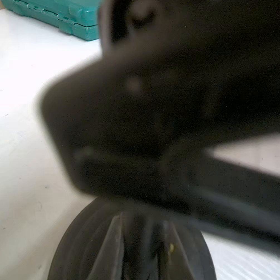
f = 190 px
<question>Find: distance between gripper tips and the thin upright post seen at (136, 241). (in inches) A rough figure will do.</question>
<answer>1</answer>
